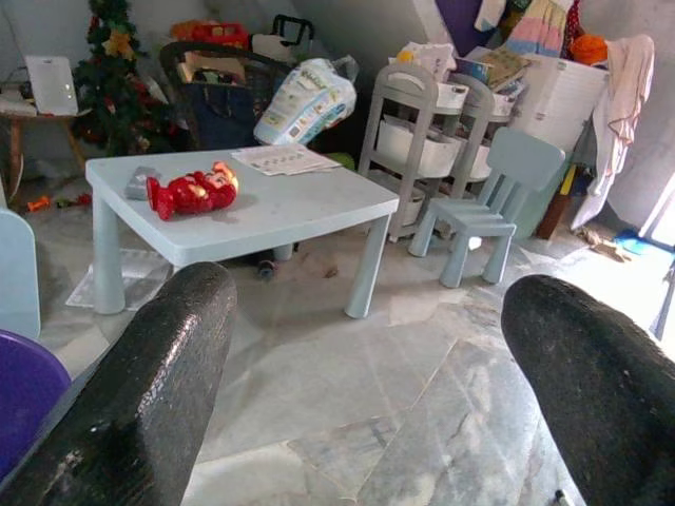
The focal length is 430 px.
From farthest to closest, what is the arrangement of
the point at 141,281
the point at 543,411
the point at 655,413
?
the point at 141,281
the point at 543,411
the point at 655,413

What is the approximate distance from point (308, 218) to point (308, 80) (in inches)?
32.63

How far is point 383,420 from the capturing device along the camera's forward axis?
111.8 cm

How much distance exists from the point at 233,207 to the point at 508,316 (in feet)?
3.15

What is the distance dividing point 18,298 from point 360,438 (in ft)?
2.63

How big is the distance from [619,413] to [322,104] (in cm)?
163.2

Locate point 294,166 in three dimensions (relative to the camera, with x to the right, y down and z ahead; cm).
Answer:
(-14.2, -27.6, 133.8)

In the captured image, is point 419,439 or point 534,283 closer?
point 534,283

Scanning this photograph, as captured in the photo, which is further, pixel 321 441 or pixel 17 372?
pixel 321 441

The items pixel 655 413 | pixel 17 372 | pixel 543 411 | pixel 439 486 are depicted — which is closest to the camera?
pixel 655 413

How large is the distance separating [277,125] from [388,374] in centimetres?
97.5

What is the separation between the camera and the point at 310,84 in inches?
63.49

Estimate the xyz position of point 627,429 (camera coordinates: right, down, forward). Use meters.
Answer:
(0.042, 0.026, 0.063)

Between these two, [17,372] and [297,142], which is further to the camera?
[297,142]

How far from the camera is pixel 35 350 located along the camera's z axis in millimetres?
401

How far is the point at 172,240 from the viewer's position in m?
0.83

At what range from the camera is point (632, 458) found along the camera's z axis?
62 millimetres

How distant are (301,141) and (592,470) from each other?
5.195ft

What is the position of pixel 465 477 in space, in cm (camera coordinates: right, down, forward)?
(30.0, 53.3, 101.7)

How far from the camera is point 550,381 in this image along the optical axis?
8.2 centimetres

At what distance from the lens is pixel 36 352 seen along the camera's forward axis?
0.40m

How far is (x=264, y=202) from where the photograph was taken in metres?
1.06

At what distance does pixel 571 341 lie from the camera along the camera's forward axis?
7.8 cm
